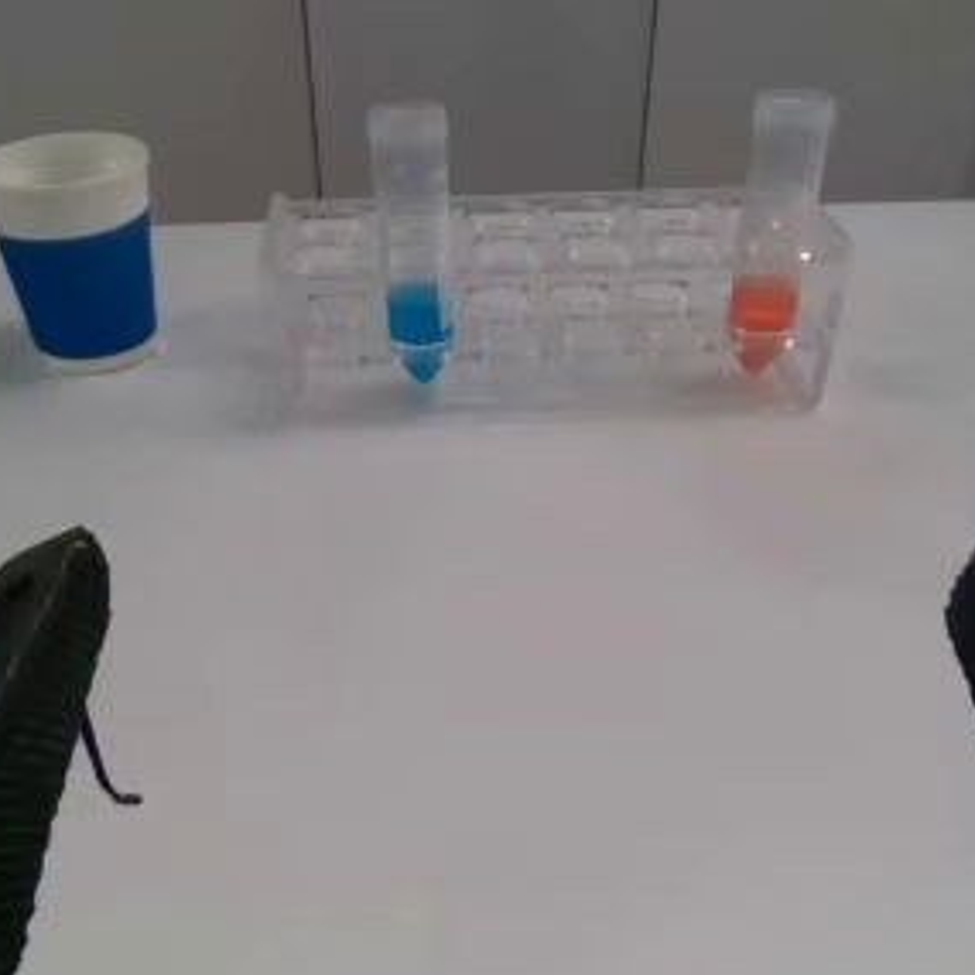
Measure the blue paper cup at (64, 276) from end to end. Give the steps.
Real size ≈ 10.9 cm
Edges: (56, 134), (70, 370)
Size in the image = √((70 − 56)² + (370 − 134)²) = 236 px
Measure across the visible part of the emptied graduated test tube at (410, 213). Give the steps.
Real size ≈ 10.7 cm
Edges: (407, 103), (416, 377)
Size in the image = √((416 − 407)² + (377 − 103)²) = 274 px
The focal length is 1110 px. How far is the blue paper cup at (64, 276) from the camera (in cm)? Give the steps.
Distance = focal length × real size / size in the image = 1110 × 10.9 / 236 = 51.3 cm
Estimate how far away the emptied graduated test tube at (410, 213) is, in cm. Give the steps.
Distance = focal length × real size / size in the image = 1110 × 10.7 / 274 = 43.3 cm
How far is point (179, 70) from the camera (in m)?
1.22
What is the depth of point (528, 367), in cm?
47.5
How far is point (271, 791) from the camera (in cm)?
32.4
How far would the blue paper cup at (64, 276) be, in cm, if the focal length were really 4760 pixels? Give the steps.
Distance = focal length × real size / size in the image = 4760 × 10.9 / 236 = 219.8 cm
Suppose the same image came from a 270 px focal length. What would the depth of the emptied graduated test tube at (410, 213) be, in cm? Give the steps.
Distance = focal length × real size / size in the image = 270 × 10.7 / 274 = 10.5 cm
